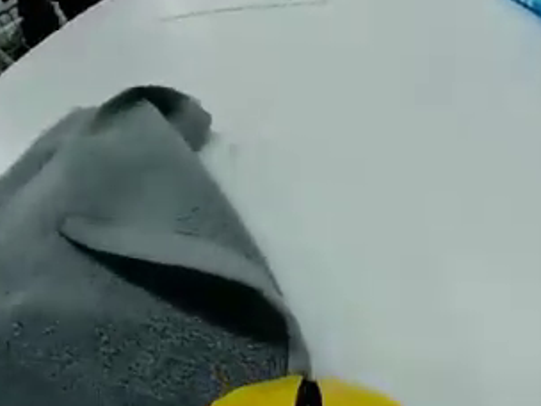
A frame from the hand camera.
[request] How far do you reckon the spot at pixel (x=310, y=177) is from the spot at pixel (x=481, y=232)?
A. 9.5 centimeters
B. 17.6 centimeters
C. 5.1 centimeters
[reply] A
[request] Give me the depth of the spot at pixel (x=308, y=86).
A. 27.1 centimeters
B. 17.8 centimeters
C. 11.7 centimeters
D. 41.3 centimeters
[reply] A
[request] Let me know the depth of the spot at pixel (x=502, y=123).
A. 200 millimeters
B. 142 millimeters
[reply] A
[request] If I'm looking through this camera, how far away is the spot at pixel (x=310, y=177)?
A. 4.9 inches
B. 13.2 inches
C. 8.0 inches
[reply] C
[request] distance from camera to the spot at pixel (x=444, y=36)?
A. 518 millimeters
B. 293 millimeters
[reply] B
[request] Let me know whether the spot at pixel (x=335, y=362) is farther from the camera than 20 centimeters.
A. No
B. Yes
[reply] A
